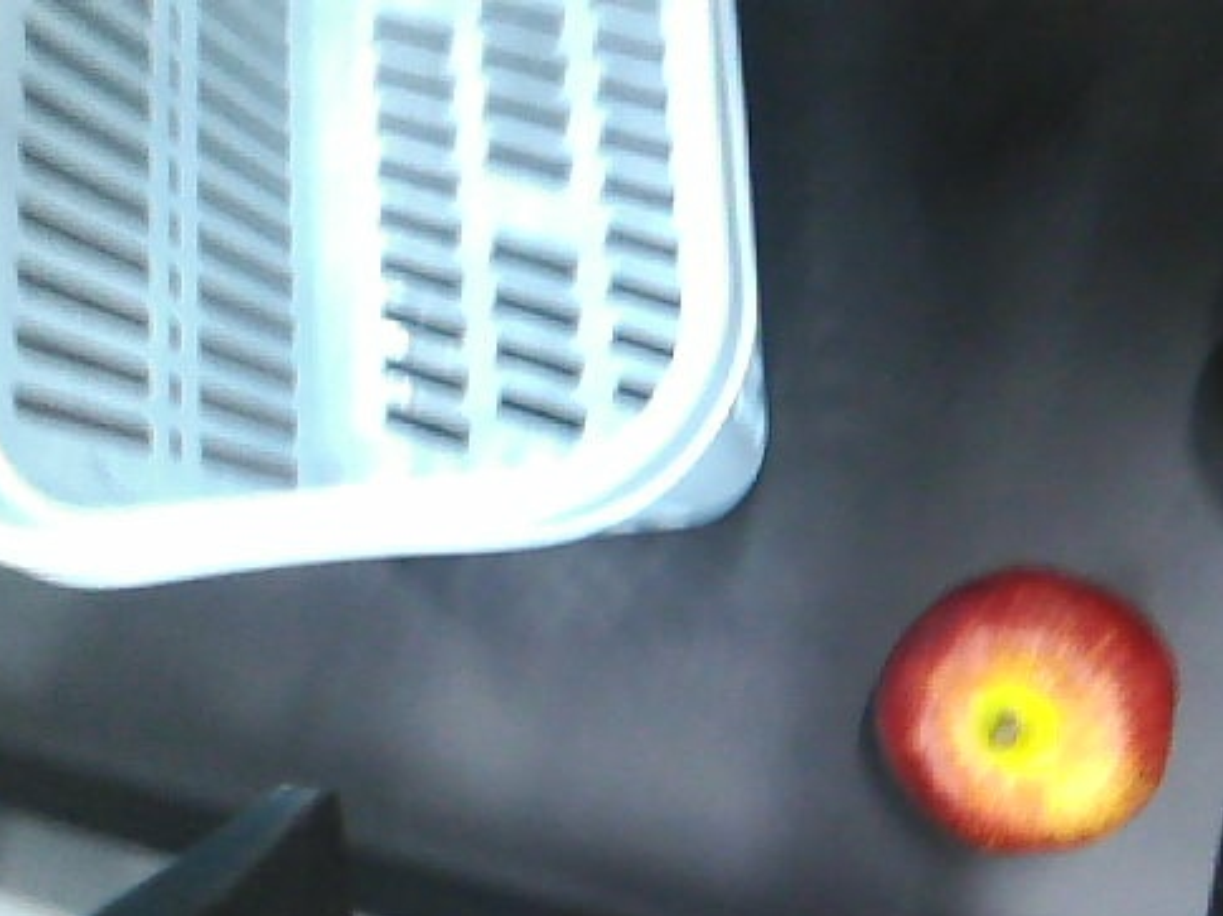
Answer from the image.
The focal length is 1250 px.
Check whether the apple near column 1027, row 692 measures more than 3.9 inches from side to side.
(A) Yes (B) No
B
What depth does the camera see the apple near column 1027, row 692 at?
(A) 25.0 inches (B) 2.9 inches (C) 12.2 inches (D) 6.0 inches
C
